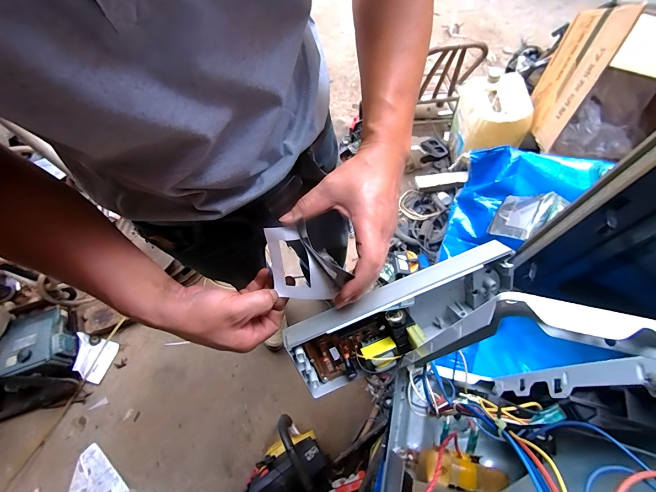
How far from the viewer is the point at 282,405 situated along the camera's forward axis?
110.4 cm

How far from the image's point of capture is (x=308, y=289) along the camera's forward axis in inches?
13.46

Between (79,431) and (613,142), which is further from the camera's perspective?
(79,431)

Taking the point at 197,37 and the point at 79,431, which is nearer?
the point at 197,37

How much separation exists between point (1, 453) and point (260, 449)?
911mm

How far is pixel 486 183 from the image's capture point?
17.24 inches

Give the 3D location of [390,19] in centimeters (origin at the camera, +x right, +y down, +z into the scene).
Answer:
(6.1, -22.2, 30.5)

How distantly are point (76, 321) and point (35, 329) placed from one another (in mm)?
133

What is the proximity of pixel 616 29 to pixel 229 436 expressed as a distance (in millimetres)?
1678

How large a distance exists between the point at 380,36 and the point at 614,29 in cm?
95.2

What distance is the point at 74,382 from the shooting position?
3.596 ft

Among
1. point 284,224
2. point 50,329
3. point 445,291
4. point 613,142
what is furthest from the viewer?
point 50,329

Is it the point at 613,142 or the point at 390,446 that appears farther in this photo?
the point at 613,142

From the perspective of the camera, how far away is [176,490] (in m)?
1.02

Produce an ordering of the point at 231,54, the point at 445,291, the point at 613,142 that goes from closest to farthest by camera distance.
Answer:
the point at 231,54, the point at 445,291, the point at 613,142

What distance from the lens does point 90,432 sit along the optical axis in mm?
1098

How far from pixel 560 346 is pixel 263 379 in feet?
3.29

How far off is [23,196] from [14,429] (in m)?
1.41

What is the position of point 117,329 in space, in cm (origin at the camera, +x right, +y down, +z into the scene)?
(-80.1, 31.8, 119.0)

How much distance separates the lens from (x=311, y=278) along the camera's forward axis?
0.34 meters

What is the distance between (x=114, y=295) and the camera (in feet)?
0.98

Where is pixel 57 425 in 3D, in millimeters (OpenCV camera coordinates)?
(-970, 642, 1120)

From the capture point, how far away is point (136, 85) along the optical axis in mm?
219
